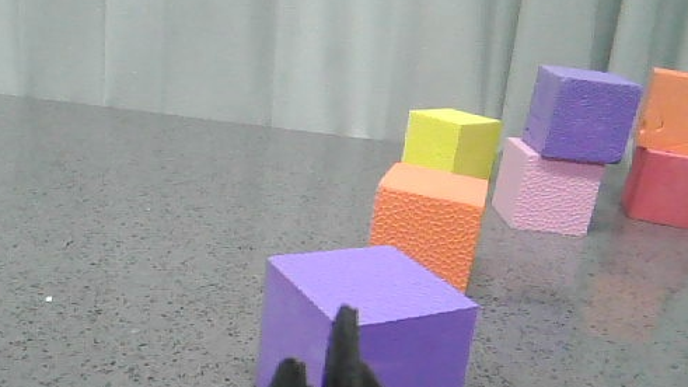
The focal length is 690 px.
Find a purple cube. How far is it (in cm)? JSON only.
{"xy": [418, 323], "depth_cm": 23.9}
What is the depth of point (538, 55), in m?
0.740
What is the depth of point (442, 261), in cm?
38.5
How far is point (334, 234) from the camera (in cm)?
47.3
